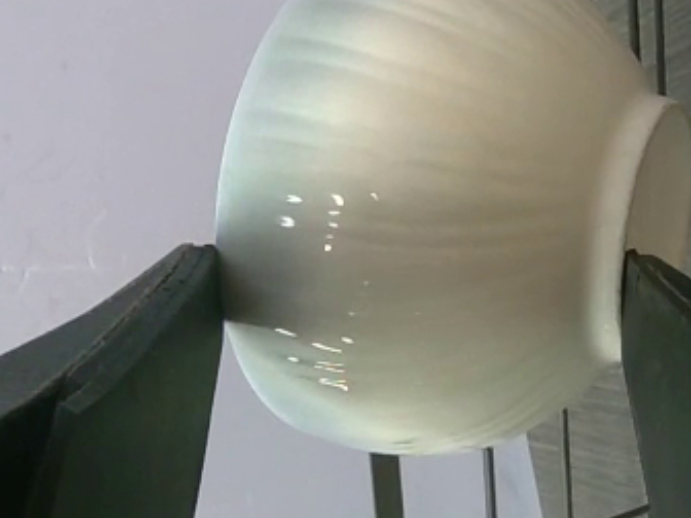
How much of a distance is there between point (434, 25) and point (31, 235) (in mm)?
341

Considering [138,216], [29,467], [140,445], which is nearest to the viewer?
[29,467]

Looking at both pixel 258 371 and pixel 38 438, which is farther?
pixel 258 371

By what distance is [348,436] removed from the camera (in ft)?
0.489

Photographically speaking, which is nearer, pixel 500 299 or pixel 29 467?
pixel 29 467

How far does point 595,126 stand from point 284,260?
0.057 meters

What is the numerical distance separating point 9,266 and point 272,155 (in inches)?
12.80

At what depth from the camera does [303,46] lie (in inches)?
5.46

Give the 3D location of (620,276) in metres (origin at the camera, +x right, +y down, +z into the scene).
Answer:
(0.047, 0.003, 0.136)

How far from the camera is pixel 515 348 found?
13.5cm

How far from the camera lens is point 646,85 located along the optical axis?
0.479ft

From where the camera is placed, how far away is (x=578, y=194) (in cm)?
13.1

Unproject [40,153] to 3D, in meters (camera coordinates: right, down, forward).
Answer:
(-0.155, -0.055, 0.429)

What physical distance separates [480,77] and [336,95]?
24mm

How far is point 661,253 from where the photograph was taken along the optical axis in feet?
0.484

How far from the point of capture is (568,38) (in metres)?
0.136

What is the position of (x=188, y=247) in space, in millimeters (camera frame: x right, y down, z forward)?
(-27, -2, 148)

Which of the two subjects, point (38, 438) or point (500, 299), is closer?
point (38, 438)

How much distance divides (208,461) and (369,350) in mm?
325

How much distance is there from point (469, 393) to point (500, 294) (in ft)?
0.060

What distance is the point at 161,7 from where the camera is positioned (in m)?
0.448

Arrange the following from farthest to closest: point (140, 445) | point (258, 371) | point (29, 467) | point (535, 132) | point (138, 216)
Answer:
point (138, 216)
point (258, 371)
point (535, 132)
point (140, 445)
point (29, 467)

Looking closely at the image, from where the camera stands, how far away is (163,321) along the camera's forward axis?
0.115 meters
